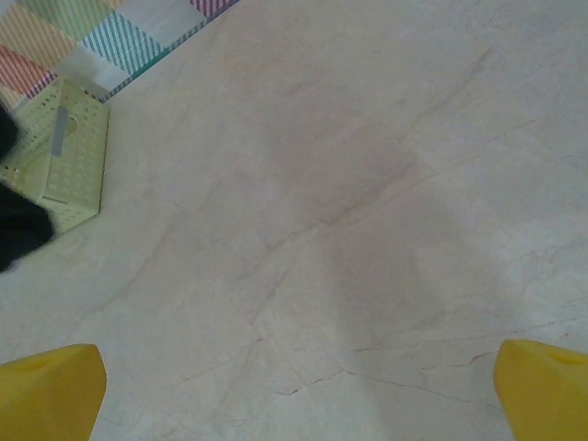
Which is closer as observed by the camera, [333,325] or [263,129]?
[333,325]

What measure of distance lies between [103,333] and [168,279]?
0.413 ft

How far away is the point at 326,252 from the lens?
1.076ft

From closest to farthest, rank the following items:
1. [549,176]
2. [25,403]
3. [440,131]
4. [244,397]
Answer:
[25,403]
[549,176]
[440,131]
[244,397]

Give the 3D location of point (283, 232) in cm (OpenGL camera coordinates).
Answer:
(-1.0, -1.1, -35.9)

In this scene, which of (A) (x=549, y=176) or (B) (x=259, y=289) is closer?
(A) (x=549, y=176)

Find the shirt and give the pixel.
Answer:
(3,223)

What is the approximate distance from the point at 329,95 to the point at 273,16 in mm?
156

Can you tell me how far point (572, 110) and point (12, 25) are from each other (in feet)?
2.200

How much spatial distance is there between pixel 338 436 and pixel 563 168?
23.6 centimetres

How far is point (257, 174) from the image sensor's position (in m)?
0.398

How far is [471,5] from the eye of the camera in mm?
311

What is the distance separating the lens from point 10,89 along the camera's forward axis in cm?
64.3

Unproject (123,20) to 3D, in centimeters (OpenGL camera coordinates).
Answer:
(-24.1, 28.2, -54.3)

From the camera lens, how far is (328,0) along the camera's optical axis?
1.333ft

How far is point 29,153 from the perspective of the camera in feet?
2.331

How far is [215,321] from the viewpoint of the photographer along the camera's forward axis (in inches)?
14.88

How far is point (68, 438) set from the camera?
82 millimetres
